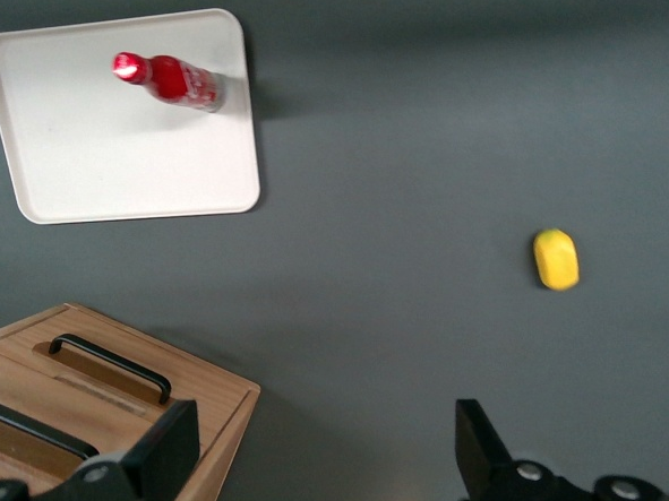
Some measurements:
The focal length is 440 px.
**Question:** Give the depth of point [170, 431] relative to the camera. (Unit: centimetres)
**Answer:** approximately 11.9 centimetres

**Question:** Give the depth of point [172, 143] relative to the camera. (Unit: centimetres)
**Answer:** approximately 62.5 centimetres

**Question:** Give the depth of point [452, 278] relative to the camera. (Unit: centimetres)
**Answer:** approximately 61.3 centimetres

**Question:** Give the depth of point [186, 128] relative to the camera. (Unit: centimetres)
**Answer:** approximately 61.9 centimetres

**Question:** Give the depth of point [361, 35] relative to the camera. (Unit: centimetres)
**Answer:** approximately 56.5 centimetres

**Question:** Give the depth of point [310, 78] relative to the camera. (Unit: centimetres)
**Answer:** approximately 58.4 centimetres

